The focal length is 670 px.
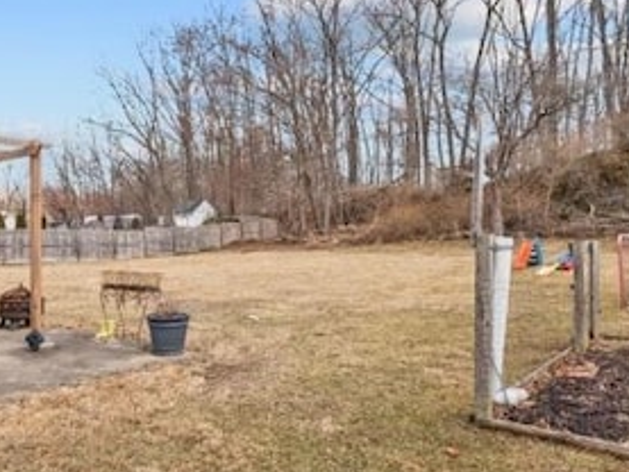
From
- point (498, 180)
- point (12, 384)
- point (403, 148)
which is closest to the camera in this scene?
point (12, 384)

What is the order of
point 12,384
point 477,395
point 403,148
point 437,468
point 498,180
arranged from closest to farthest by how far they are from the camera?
point 437,468, point 477,395, point 12,384, point 498,180, point 403,148

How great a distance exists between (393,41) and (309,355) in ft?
80.7

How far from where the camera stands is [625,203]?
74.1 feet

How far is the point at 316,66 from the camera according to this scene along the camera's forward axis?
96.6ft

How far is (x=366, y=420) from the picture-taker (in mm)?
4311

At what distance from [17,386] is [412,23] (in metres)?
26.0

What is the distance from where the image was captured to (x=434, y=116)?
28.8m

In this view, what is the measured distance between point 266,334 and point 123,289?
1.67 meters

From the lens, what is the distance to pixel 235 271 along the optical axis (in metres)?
17.1

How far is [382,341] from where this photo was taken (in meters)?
7.01

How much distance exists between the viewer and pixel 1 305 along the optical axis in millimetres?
7407

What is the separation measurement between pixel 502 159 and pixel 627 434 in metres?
20.8

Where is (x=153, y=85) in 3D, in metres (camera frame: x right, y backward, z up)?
(-8.05, -32.81, 7.46)

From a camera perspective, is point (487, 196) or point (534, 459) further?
point (487, 196)

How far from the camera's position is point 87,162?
1623 inches

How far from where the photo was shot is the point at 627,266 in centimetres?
946

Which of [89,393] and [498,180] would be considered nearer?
[89,393]

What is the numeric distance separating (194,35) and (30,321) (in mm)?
26199

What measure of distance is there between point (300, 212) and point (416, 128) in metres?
6.28

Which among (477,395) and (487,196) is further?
(487,196)

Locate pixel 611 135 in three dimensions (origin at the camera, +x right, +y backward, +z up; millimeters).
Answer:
(10627, -24758, 3613)

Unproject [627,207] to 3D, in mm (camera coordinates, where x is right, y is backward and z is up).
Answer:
(10158, -22426, 905)
